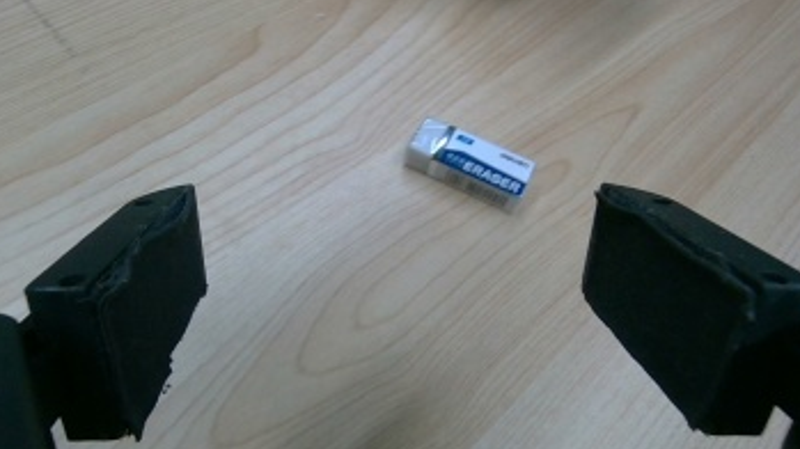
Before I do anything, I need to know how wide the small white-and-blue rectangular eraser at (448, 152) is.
Roughly 2.0 cm
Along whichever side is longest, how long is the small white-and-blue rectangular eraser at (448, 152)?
Roughly 4.3 cm
